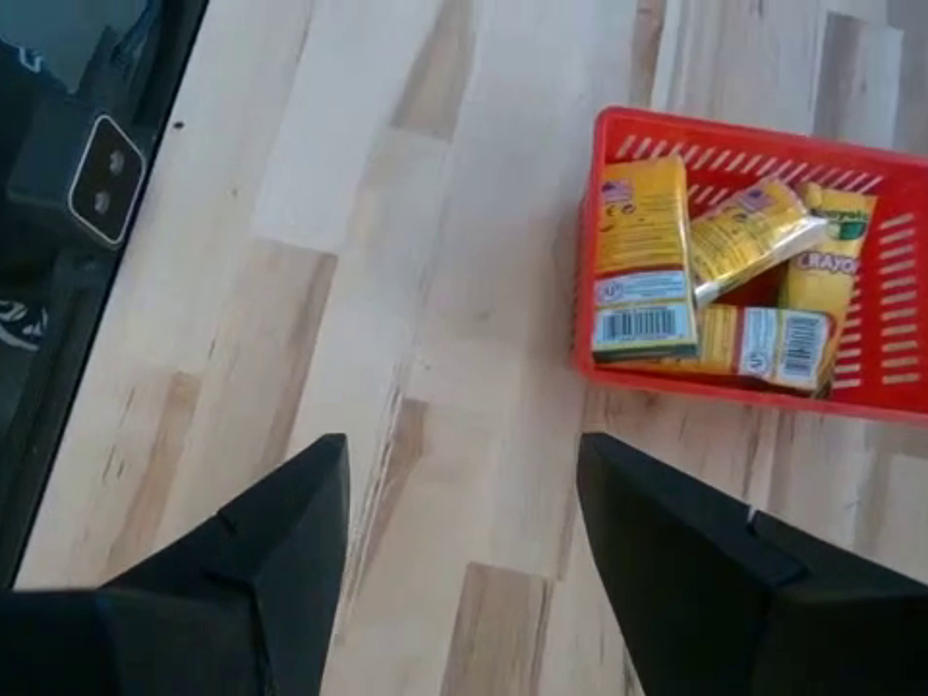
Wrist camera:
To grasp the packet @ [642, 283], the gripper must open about 34 millimeters.
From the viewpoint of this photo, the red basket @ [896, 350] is 265 millimeters away.
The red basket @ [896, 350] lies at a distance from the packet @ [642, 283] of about 125 millimeters.
